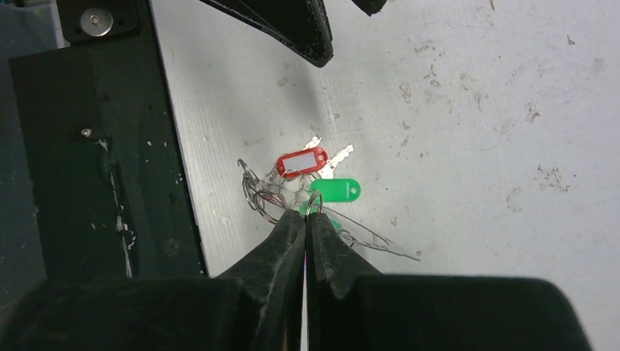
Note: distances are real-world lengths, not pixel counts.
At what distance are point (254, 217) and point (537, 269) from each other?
10.96 inches

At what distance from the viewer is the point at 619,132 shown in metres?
0.358

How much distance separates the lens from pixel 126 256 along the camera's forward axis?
314 millimetres

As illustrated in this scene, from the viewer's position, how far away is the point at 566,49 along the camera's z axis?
1.201 feet

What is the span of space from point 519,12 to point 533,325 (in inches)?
17.19

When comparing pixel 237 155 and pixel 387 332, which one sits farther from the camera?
pixel 237 155

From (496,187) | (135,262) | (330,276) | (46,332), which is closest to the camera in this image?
(46,332)

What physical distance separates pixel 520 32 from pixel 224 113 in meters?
0.320

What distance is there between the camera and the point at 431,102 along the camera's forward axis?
1.146ft

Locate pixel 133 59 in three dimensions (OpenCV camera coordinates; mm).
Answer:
(-171, -112, 335)

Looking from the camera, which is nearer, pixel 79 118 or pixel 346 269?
pixel 346 269

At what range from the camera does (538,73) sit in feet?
1.183

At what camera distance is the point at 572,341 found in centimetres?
3.0

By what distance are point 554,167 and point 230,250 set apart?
1.089ft

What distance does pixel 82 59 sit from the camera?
331mm

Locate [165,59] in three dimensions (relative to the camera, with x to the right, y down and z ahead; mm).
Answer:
(-141, -113, 340)

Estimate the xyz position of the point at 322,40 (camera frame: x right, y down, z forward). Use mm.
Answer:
(5, -60, 155)

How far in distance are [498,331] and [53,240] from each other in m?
0.377

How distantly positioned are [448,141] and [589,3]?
230 mm

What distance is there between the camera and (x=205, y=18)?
0.347 metres

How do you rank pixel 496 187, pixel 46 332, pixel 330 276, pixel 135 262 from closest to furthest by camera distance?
pixel 46 332 < pixel 330 276 < pixel 135 262 < pixel 496 187

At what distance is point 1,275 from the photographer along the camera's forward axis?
1.005 ft

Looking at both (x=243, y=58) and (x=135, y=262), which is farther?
(x=243, y=58)
